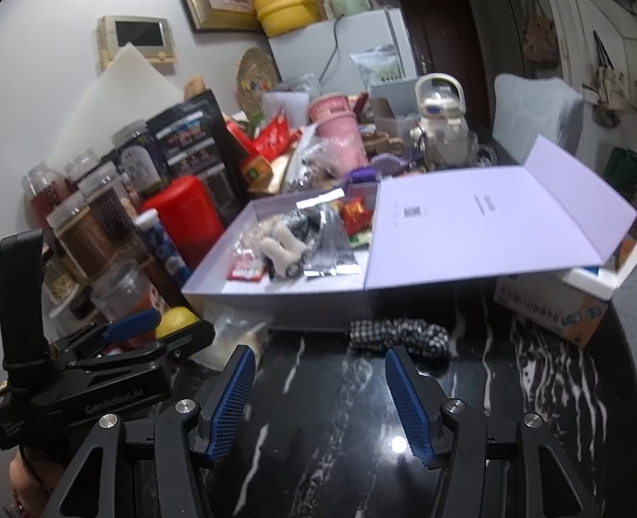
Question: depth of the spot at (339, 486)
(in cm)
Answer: It's about 15.5 cm away.

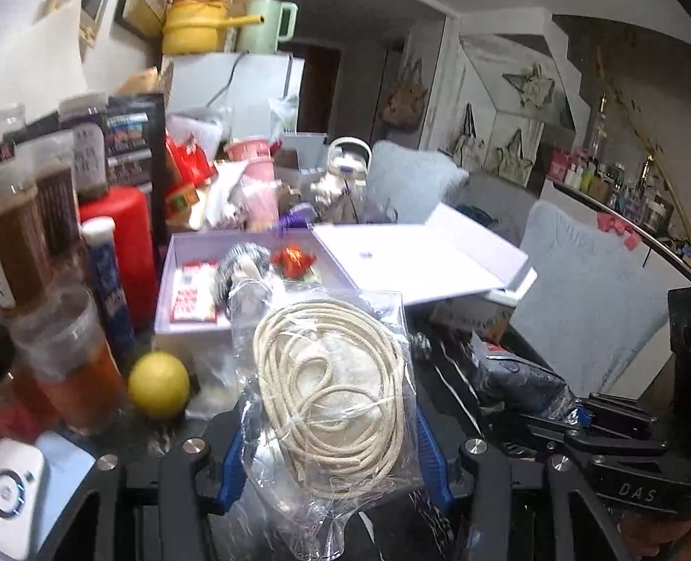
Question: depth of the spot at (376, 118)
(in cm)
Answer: It's about 297.4 cm away.

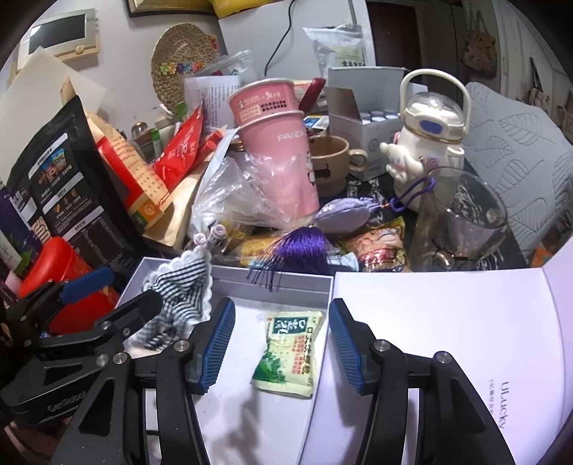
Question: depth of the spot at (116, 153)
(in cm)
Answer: It's about 17.2 cm away.

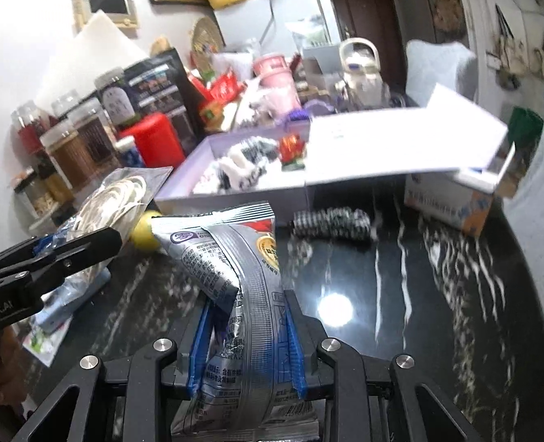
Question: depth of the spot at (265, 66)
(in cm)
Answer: It's about 49.6 cm away.

